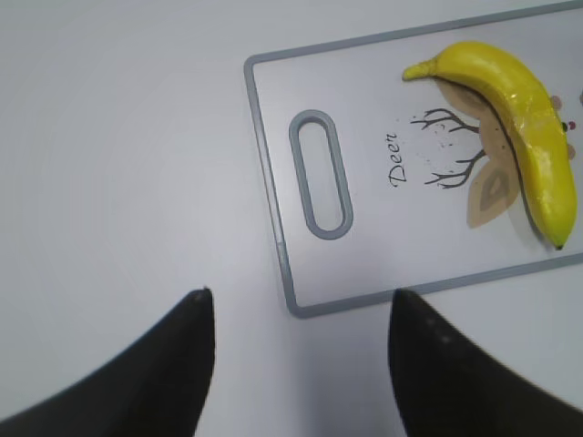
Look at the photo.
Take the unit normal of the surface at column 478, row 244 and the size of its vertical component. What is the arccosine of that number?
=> 1 deg.
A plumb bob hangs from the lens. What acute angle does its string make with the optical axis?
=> 6 deg.
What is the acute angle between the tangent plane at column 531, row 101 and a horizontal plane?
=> 7 deg.
